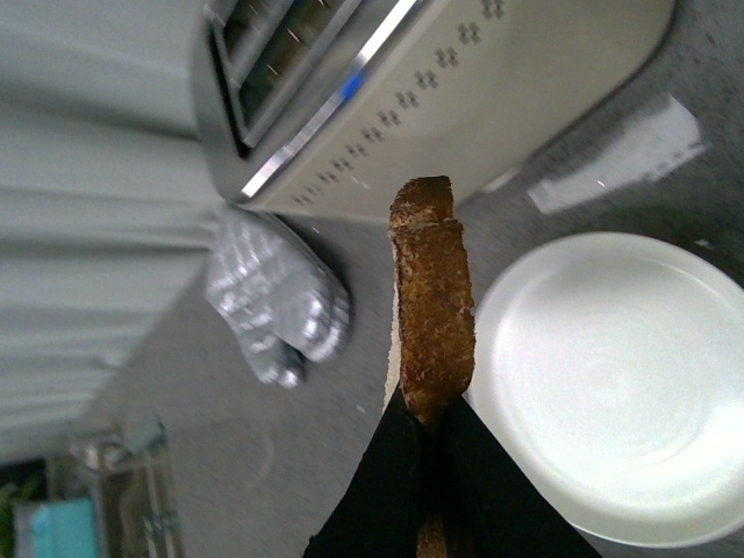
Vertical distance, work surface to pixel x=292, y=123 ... 18.4 cm
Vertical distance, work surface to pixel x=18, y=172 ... 25.7 cm
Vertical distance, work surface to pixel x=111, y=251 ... 14.4 cm
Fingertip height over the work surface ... 23.8 cm
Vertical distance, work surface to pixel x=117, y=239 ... 14.3 cm
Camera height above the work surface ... 31.3 cm
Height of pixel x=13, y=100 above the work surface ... 26.3 cm
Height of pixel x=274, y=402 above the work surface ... 0.0 cm
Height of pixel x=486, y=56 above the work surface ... 12.8 cm
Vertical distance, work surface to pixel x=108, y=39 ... 21.7 cm
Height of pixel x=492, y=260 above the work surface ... 0.0 cm
